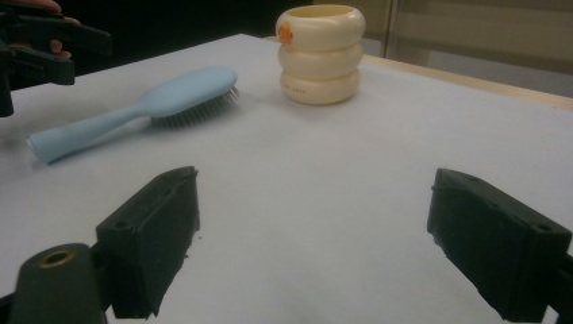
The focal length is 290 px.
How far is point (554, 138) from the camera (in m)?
0.283
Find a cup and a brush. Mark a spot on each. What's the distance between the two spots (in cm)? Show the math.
Cup: at (320, 29), depth: about 30.6 cm
Brush: at (188, 99), depth: about 31.9 cm
Gap across the image: about 15.9 cm
Depth gap = 31.9 - 30.6 = 1.3 cm
Straight-line distance = sqrt(gap across the image^2 + depth gap^2) = sqrt(15.9^2 + 1.3^2) = 16.0 cm
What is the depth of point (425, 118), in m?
0.327
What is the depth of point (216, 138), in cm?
31.5
